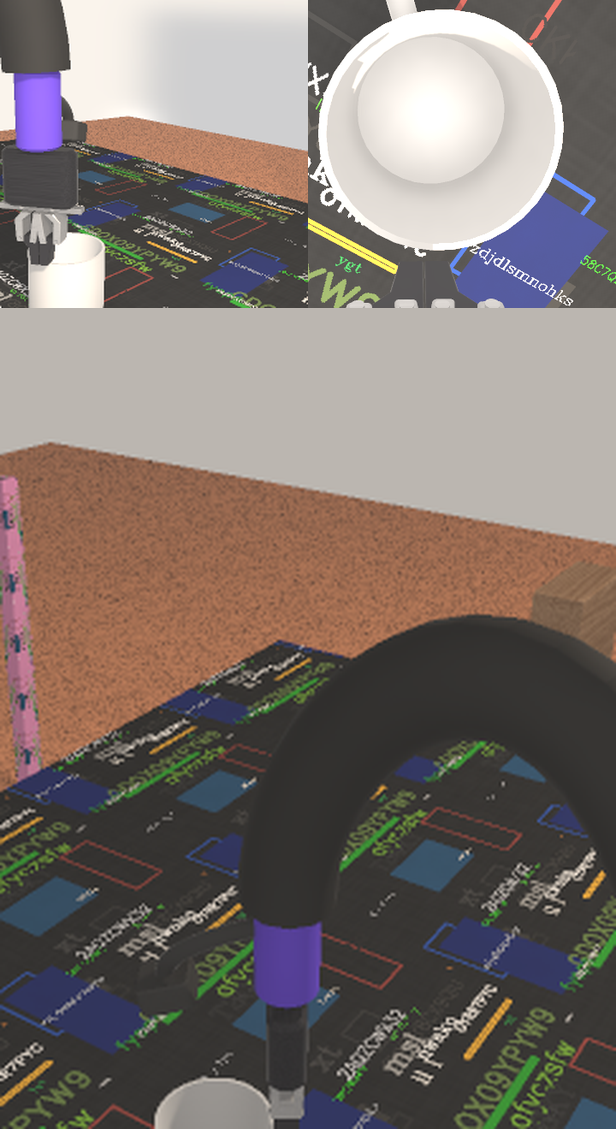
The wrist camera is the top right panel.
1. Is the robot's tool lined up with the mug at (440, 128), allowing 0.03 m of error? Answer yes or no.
No.
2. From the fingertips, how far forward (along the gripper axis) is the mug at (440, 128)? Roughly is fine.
0.08 m.
